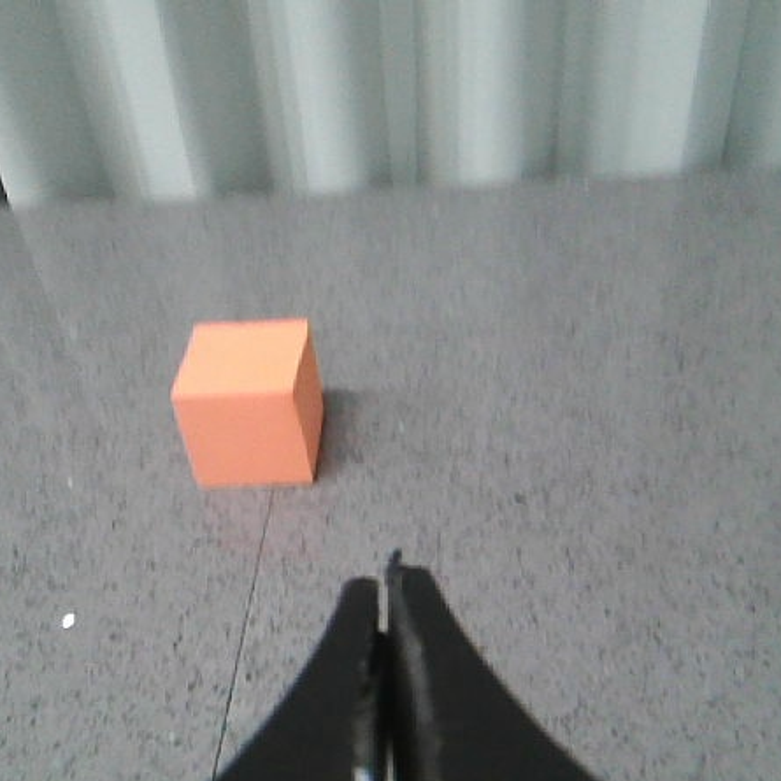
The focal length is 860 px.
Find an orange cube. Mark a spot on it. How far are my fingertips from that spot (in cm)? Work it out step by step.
Where the fingertips would meet: at (395, 637), depth ≈ 11.7 cm
Orange cube: at (248, 404), depth ≈ 40.7 cm
Forward = object depth − fingertip depth = 40.7 − 11.7 = 29.0 cm
Right of the fingertips ≈ -6.2 cm
Down from the fingertips ≈ -3.0 cm
Straight-line distance = √(forward² + right² + down²) = √(29.0² + (-6.2)² + (-3.0)²) = 29.8 cm
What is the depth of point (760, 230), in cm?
60.0
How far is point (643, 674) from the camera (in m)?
0.344
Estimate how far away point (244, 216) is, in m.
0.680
